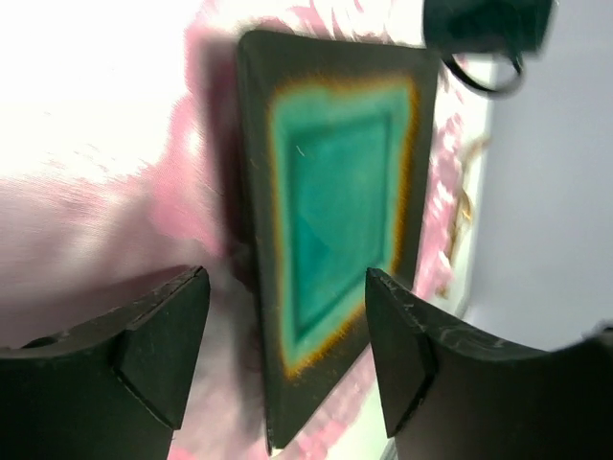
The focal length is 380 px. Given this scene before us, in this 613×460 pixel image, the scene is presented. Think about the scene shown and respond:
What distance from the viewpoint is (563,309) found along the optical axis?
72.0cm

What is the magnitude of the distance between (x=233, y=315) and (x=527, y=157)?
660 millimetres

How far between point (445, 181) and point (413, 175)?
14.1cm

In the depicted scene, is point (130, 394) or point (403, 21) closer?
point (130, 394)

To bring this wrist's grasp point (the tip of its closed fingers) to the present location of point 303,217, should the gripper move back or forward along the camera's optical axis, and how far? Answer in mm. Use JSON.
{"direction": "forward", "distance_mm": 46}

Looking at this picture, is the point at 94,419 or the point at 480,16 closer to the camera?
the point at 94,419

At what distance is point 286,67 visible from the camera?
145mm

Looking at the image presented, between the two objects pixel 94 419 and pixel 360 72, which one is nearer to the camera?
pixel 94 419

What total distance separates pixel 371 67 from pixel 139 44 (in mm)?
127

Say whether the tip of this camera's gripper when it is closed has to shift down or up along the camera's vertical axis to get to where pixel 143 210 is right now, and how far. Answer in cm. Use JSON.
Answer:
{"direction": "up", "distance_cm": 2.5}

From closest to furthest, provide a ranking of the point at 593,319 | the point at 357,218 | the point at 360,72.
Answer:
the point at 360,72 → the point at 357,218 → the point at 593,319

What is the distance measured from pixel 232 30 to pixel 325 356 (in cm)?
19.2

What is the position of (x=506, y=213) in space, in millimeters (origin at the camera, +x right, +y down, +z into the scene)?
(392, -39, 707)

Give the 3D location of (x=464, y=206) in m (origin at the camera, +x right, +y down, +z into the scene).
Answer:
(0.244, -0.040, 0.555)

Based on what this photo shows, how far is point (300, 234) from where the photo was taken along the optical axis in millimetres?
198

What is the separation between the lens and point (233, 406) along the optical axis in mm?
192

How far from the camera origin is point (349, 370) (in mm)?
296

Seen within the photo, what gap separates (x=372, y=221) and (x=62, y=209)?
203 millimetres

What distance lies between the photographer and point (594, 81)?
1.831 feet

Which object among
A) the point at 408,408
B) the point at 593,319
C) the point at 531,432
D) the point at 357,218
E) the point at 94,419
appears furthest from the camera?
the point at 593,319

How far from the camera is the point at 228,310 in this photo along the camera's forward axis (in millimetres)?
174

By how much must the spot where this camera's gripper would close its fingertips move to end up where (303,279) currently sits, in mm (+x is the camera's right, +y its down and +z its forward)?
(8, 9, 61)

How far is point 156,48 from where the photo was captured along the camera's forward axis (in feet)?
0.395

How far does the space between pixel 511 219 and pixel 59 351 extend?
781mm

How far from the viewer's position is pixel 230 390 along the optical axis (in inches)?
7.39

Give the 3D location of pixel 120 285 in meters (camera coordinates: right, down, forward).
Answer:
(-0.061, 0.018, 0.128)

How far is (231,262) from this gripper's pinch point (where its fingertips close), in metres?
0.032
